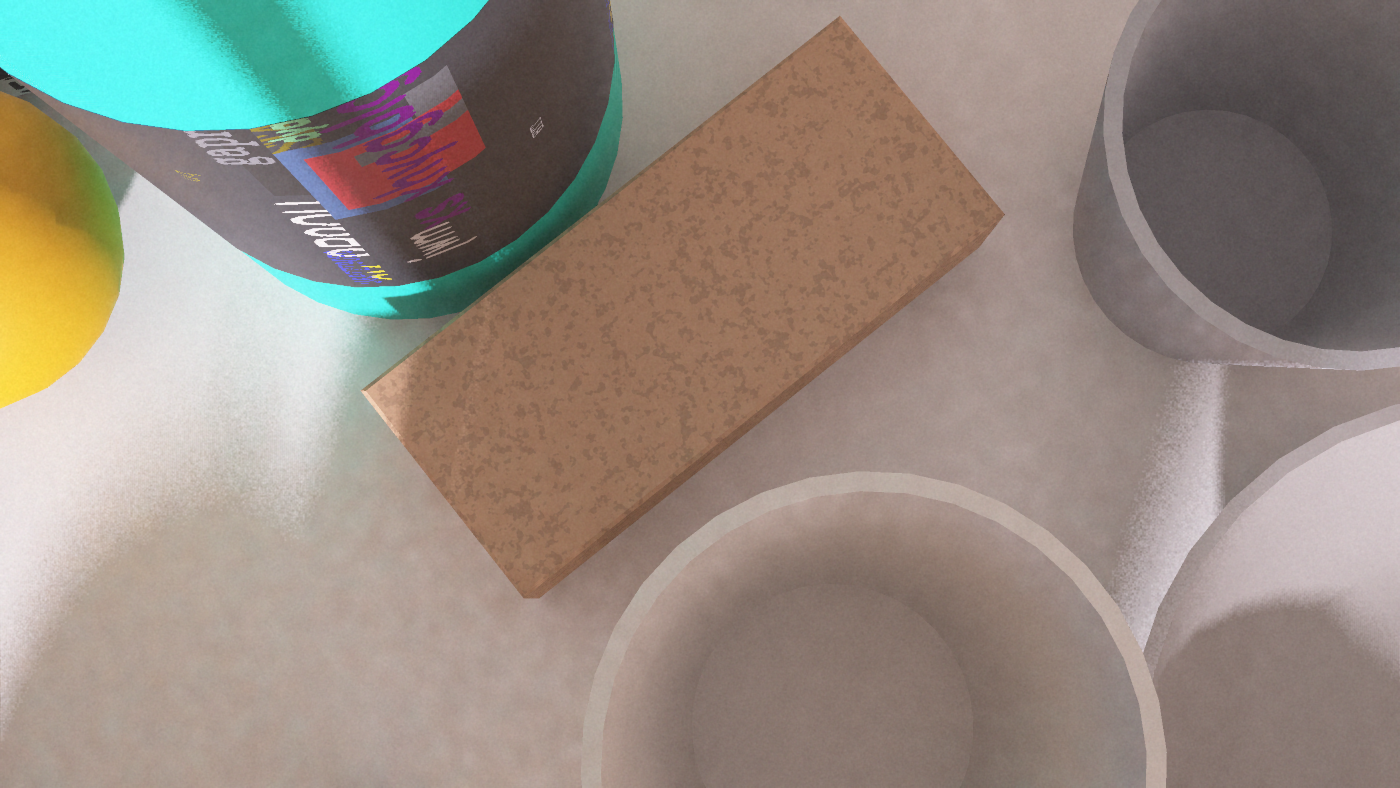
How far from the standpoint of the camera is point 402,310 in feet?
1.226

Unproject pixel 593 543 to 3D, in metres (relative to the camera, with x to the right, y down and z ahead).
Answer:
(-0.019, 0.027, 0.349)

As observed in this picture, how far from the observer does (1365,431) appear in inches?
13.72

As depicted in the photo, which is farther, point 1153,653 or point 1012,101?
point 1012,101

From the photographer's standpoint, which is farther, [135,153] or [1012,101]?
[1012,101]

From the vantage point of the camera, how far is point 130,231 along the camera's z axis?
0.387 m

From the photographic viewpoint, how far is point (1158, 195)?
38.4 centimetres

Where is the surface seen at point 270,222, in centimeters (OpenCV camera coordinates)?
(-6.5, -2.6, 28.8)

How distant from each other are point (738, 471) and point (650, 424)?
0.039 meters

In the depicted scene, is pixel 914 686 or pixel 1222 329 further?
pixel 914 686

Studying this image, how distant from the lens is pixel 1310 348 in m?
0.299

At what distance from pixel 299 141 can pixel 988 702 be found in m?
0.183

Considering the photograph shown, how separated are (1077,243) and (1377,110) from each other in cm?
6.1

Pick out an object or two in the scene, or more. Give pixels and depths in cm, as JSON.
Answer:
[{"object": "box", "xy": [684, 309], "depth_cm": 35.0}]

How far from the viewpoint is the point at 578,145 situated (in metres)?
0.334

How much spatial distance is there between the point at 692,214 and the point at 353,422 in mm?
84

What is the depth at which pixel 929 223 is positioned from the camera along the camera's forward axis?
1.154ft

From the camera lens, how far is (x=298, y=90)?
221mm
